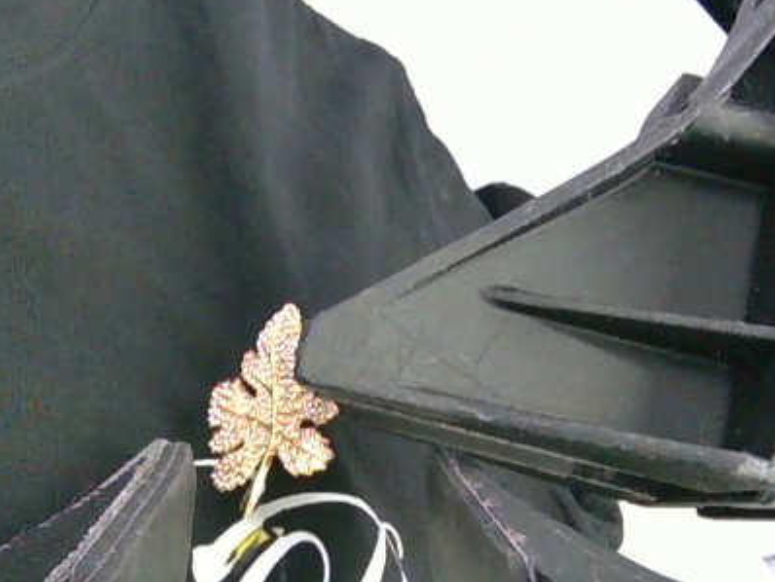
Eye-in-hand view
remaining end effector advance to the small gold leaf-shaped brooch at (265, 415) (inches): 0.9
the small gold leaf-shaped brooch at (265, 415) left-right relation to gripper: left
